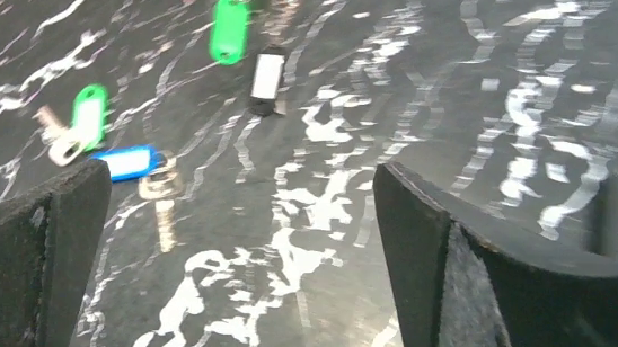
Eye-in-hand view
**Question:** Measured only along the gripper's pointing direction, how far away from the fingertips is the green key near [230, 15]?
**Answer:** Approx. 0.149 m.

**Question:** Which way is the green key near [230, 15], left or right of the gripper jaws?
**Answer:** Left.

